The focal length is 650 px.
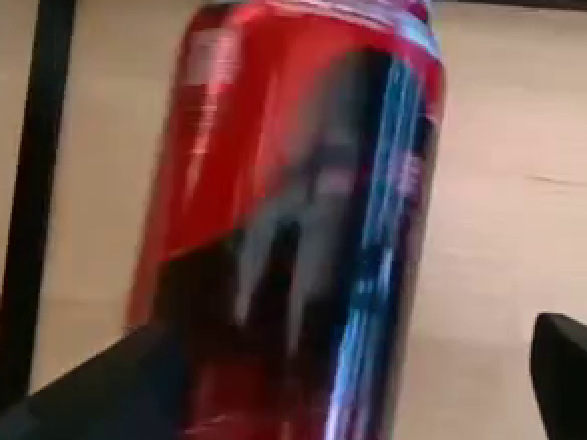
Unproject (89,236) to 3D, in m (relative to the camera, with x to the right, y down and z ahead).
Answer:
(-0.061, 0.005, 0.197)

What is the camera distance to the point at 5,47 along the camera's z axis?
0.205 metres

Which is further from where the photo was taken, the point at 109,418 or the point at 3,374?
the point at 3,374

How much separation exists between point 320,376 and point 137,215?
4.38 inches

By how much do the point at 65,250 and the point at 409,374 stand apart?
0.355 ft

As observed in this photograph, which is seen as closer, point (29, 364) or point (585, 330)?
point (585, 330)

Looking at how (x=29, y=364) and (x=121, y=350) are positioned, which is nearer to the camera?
(x=121, y=350)

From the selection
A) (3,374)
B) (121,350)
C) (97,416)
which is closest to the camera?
(97,416)

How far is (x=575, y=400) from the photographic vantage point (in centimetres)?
9.2

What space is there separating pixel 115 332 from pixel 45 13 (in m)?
0.101

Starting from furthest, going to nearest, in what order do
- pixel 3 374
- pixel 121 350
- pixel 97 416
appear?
pixel 3 374
pixel 121 350
pixel 97 416

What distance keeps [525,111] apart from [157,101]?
111mm

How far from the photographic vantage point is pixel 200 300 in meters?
0.102

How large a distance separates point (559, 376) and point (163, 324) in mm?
61

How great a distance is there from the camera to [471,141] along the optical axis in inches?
7.69

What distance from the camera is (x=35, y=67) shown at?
0.664 feet

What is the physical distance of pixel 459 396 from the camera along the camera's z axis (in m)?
0.186

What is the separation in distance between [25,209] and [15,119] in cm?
2.9

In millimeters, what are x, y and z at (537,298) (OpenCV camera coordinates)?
(71, 23, 189)

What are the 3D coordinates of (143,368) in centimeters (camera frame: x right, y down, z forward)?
(-1.9, 1.9, 8.3)

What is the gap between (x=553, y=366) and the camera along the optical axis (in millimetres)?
99

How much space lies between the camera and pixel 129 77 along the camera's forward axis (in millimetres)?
202

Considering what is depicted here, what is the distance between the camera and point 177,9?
0.205m
